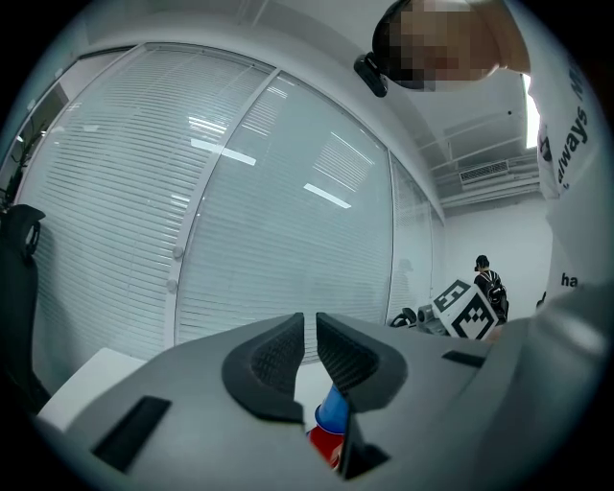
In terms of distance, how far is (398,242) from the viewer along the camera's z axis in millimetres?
938

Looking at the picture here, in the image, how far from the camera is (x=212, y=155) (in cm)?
40.6

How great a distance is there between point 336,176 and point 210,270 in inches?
26.93

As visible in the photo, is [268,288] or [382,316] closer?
[268,288]

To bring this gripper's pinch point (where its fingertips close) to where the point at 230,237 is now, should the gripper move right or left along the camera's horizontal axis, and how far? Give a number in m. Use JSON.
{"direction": "left", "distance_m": 0.257}

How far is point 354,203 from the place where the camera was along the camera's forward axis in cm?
73.7

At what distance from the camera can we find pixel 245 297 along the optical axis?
1.453ft

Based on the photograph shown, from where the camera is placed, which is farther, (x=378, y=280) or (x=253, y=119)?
(x=378, y=280)

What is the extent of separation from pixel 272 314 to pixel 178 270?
1.102ft

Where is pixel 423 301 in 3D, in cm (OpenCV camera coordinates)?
(116.7, 58.6, 117.2)

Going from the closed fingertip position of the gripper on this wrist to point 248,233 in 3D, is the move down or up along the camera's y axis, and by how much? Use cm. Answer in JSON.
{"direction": "up", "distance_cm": 8.8}

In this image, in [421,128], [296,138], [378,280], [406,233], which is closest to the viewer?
[296,138]

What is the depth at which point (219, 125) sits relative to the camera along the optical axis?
41.7cm

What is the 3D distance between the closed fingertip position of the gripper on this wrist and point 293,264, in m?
0.434

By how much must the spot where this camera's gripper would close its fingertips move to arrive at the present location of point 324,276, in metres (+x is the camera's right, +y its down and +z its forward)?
(0.065, 0.087, 0.493)

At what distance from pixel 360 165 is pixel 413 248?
828 mm

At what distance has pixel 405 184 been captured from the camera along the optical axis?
3.771 ft

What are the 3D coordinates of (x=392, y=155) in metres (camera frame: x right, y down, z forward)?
(0.775, -0.799, 1.087)

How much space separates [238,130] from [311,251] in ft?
1.896

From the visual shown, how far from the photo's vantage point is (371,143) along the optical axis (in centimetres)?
93.3

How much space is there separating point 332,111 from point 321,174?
56.3 centimetres

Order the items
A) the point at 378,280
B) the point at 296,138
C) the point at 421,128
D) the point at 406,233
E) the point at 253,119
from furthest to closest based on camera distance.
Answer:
the point at 421,128
the point at 406,233
the point at 378,280
the point at 296,138
the point at 253,119

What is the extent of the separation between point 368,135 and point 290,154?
31.77 inches

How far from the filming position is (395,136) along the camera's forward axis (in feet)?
4.042

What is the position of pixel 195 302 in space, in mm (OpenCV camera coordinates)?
(-343, 181, 360)

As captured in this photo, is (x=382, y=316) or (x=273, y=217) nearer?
(x=273, y=217)

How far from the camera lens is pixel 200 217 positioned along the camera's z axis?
1.277 feet
